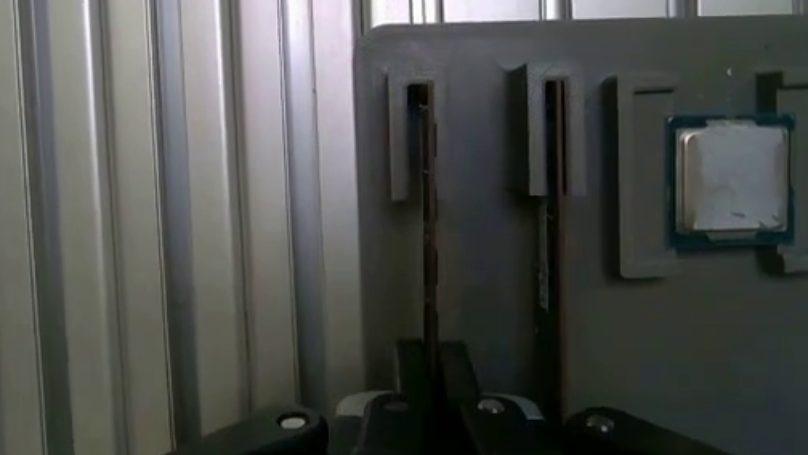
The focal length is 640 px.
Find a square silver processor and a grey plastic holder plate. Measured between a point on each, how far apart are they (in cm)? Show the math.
Square silver processor: pixel (730, 161), depth ~ 17.6 cm
Grey plastic holder plate: pixel (752, 350), depth ~ 19.0 cm
Difference in the image plane ~ 5.9 cm
Depth difference = 19.0 - 17.6 = 1.4 cm
Straight-line distance = sqrt(difference in the image plane**2 + depth difference**2) = sqrt(5.9**2 + 1.4**2) = 6.1 cm
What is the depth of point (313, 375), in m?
0.195
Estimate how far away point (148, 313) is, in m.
0.194
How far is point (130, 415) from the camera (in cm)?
19.5
